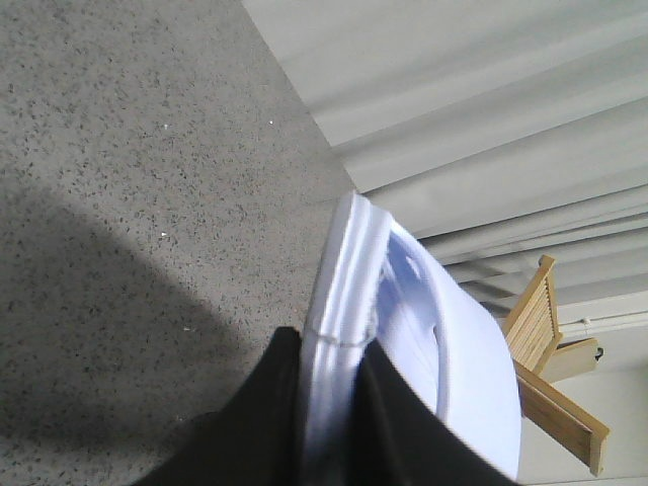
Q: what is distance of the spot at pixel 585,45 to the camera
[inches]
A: Roughly 22.8 inches.
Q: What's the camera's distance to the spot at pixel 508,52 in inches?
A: The depth is 23.3 inches.
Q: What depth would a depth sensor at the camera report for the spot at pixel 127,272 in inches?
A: It's roughly 11.0 inches from the lens.
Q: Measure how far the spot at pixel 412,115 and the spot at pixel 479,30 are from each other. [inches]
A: Estimated: 5.1 inches.
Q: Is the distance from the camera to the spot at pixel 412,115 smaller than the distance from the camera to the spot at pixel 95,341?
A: no
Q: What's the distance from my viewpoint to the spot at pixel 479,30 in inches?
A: 22.9 inches.
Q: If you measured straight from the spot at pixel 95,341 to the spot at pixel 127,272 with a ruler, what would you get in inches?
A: About 1.7 inches, straight-line.
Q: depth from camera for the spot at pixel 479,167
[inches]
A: Estimated at 31.4 inches.
